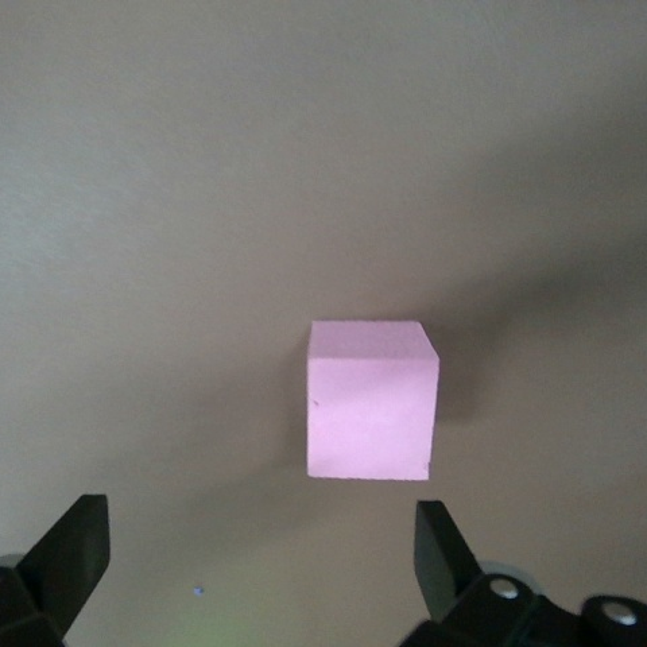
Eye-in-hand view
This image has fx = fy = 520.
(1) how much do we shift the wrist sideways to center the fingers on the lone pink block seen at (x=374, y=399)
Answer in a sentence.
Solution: The left-right offset of the lone pink block seen at (x=374, y=399) with respect to the end effector is 46 mm to the right.
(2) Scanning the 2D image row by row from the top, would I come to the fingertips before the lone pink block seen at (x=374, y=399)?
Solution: No.
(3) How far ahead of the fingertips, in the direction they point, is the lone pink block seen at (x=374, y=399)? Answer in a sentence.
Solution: To be level with the lone pink block seen at (x=374, y=399), the gripper must still advance 79 mm.
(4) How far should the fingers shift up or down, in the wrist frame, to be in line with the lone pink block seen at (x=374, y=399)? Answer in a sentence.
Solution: The TCP, moving up or down in the tool frame to center on the lone pink block seen at (x=374, y=399), needs to go 23 mm up.
